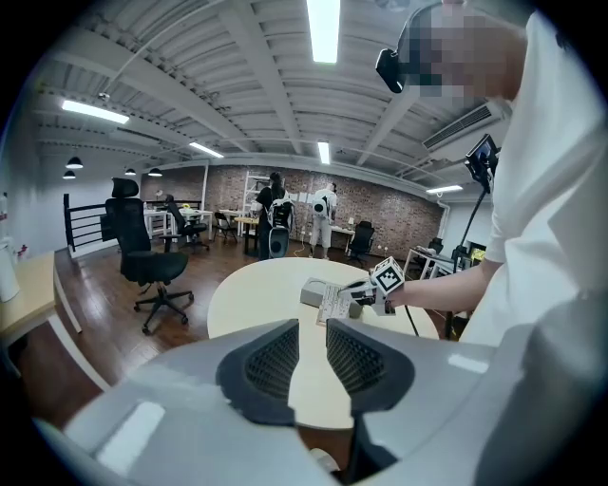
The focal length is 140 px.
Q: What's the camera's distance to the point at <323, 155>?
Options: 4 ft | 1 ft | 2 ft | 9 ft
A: 9 ft
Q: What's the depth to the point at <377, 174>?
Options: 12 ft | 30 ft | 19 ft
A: 12 ft
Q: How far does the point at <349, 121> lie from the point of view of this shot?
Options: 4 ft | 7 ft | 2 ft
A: 7 ft
